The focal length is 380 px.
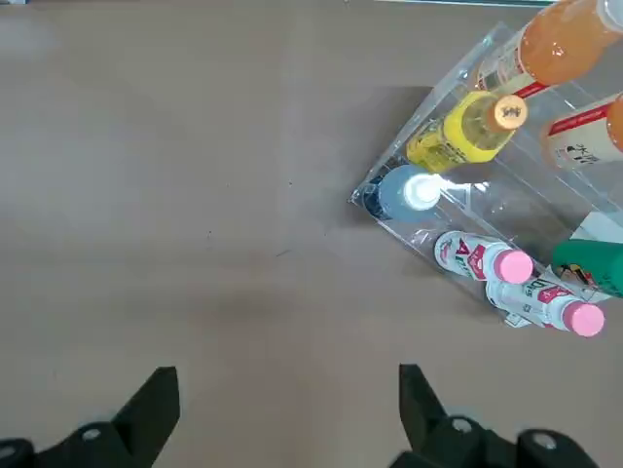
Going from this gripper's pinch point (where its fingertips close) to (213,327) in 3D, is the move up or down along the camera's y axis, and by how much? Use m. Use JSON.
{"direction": "down", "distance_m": 0.100}

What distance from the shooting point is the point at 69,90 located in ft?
1.98

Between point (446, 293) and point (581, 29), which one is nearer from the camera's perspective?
point (581, 29)

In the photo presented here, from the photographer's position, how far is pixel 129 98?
0.61 meters

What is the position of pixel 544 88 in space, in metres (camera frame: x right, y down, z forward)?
(0.211, -0.134, 0.341)

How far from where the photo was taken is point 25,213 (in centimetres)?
61.6

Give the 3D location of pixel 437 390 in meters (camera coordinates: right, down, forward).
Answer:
(0.217, 0.269, 0.653)

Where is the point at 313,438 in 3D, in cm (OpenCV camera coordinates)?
(0.2, 35.3, 65.4)

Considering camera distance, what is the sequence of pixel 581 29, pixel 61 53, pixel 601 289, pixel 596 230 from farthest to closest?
pixel 61 53 > pixel 596 230 > pixel 601 289 > pixel 581 29

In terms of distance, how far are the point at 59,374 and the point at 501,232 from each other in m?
0.76

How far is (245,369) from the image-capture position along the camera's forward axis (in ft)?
2.11

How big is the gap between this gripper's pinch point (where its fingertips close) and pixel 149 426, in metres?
0.06

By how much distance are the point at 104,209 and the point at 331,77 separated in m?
0.43

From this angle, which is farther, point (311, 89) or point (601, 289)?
point (311, 89)

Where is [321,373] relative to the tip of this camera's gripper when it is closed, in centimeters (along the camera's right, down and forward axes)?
(2.4, 18.3, 49.1)

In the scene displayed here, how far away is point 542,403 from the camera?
2.156 feet

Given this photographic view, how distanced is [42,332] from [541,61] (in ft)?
2.58

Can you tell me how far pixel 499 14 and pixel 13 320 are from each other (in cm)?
95.1

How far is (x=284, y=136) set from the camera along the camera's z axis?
2.021 feet

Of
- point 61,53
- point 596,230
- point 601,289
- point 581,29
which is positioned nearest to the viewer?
point 581,29

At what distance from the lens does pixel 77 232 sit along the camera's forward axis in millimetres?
620

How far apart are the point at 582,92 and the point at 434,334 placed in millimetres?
412

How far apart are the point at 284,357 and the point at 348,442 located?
7.49 inches

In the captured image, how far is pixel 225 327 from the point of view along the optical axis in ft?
2.09

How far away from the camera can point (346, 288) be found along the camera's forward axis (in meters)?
0.64

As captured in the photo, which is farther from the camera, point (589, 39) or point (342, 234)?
point (342, 234)

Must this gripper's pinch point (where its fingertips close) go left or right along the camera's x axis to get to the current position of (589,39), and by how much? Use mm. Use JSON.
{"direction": "right", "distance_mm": 216}
